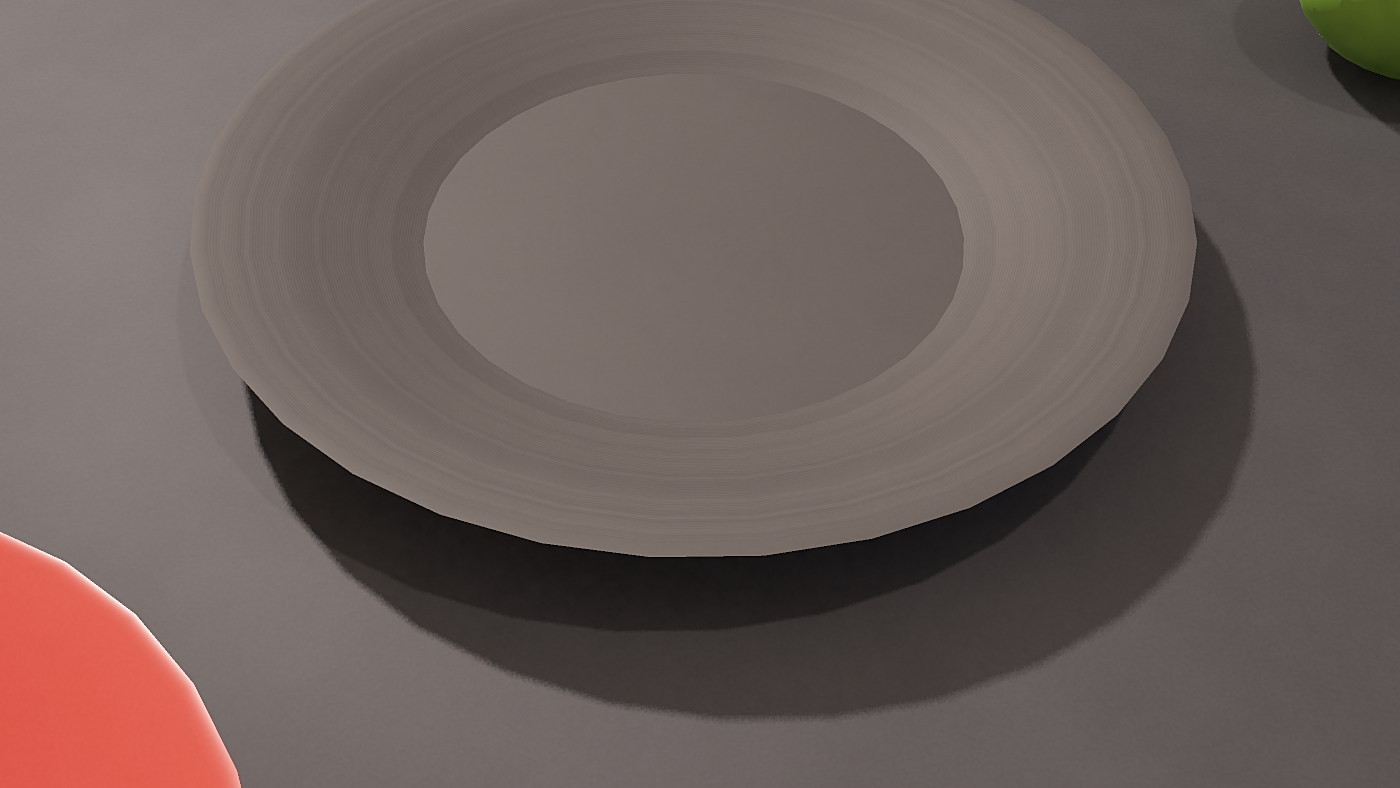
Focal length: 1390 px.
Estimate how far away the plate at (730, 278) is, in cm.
26.7
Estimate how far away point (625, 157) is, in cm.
31.9
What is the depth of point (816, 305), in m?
0.28
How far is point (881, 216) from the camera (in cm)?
30.5
